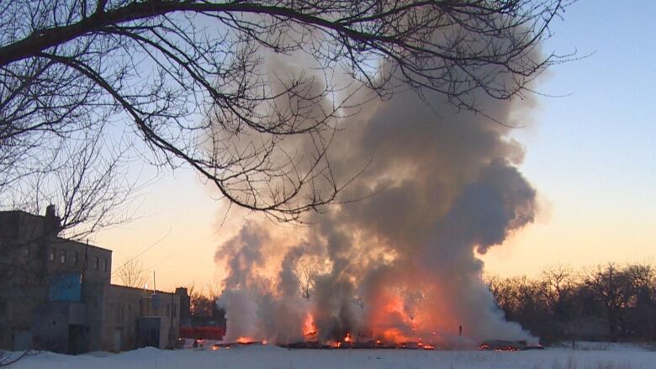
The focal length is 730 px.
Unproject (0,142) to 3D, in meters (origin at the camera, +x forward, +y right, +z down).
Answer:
(7.76, -3.46, -0.44)

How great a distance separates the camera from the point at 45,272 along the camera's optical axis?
8.04 metres

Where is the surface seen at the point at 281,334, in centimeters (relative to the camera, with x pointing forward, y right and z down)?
(6291, -400, 1282)

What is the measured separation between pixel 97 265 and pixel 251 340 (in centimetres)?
1599

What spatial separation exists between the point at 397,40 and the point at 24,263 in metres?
4.87

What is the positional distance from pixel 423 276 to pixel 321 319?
31.7ft

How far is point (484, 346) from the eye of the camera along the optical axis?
5684cm

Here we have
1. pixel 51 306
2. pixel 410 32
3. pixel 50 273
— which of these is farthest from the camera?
pixel 51 306

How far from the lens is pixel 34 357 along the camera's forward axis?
31188 millimetres

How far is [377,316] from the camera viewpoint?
204 feet

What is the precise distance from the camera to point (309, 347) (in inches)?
2260

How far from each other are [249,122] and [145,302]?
53.8 metres

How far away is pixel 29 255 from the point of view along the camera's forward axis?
8.02 m

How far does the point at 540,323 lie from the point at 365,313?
22798 mm

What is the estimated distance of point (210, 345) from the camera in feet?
193

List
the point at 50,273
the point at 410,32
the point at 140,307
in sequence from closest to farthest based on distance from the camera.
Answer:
1. the point at 410,32
2. the point at 50,273
3. the point at 140,307

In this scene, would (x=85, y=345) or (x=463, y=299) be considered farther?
(x=463, y=299)

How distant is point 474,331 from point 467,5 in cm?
5726

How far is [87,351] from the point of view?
159 ft

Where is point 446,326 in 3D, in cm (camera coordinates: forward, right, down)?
(6153, 990, 1191)

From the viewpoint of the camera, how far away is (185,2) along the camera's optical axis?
5789mm

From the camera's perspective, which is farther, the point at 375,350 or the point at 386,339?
the point at 386,339

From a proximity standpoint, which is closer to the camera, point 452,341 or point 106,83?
point 106,83
